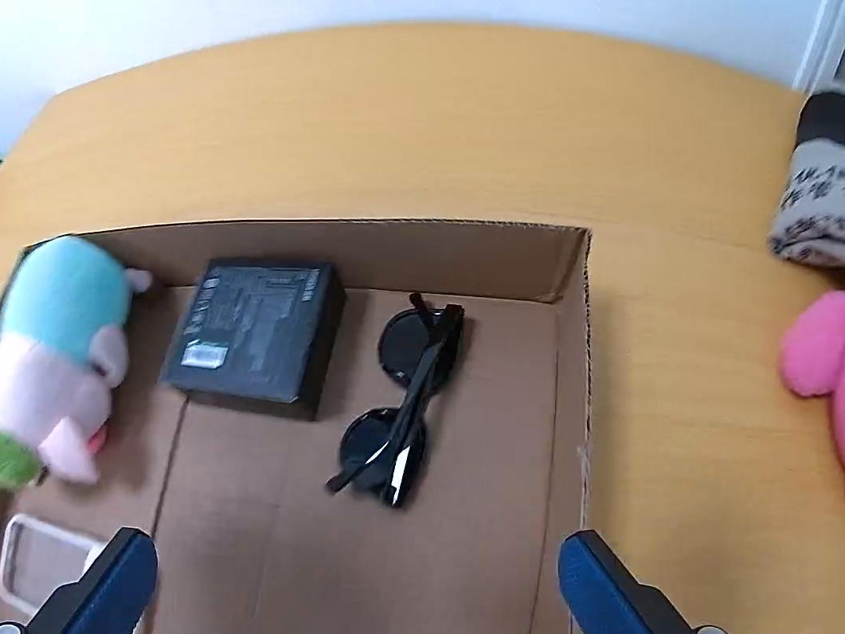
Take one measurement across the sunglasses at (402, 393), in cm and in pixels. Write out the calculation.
Real size ~ 13.4 cm
Edges: (367, 494), (432, 308)
Size in the image = sqrt((432 - 367)**2 + (494 - 308)**2) = 197 px
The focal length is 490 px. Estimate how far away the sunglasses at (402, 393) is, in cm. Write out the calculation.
Distance = focal length * real size / size in the image = 490 * 13.4 / 197 = 33.3 cm
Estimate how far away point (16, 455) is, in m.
0.281
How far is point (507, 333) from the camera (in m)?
0.326
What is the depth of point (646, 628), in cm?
7.1
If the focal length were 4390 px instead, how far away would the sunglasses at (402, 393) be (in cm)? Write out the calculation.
Distance = focal length * real size / size in the image = 4390 * 13.4 / 197 = 298.6 cm
